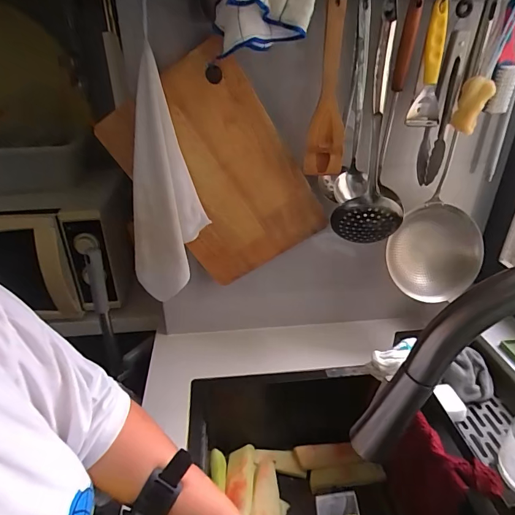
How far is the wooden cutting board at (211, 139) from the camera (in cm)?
61.7
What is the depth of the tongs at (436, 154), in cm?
57.3
